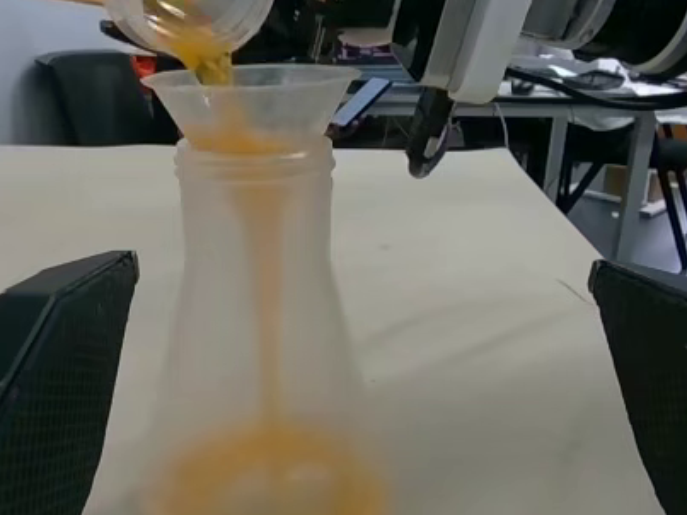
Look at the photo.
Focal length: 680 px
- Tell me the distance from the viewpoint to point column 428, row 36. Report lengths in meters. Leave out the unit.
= 0.21
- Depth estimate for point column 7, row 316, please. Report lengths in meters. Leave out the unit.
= 0.07
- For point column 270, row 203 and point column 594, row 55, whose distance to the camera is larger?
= point column 594, row 55
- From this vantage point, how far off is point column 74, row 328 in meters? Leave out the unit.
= 0.07
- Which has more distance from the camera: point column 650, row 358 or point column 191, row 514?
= point column 191, row 514
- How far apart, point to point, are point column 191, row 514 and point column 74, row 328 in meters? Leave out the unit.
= 0.18
